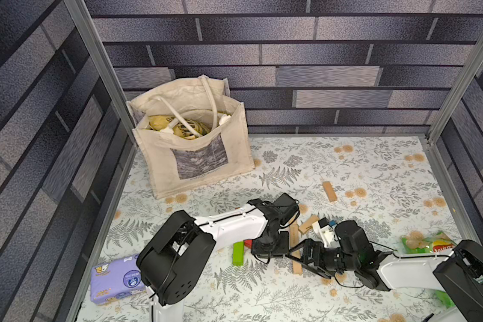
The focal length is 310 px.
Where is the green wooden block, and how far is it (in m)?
(238, 248), 0.914 m
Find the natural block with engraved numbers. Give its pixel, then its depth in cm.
(294, 232), 96.1 cm
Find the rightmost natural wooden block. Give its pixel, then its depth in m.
(329, 190), 1.072 m
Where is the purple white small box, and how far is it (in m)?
(109, 281), 0.824 m
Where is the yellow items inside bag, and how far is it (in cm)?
(157, 123), 92.3 cm
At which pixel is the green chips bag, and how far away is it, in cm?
(414, 242), 88.0 cm
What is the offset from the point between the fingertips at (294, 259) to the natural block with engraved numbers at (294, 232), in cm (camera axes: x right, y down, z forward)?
0.9, -5.6, 9.1
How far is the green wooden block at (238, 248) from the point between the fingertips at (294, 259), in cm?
16.9
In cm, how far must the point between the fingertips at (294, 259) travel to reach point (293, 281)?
6.4
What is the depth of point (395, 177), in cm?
110.8
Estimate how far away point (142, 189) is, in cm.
107.5
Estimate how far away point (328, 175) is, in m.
1.120
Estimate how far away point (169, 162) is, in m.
0.942
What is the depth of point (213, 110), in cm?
97.4
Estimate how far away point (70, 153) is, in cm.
86.5
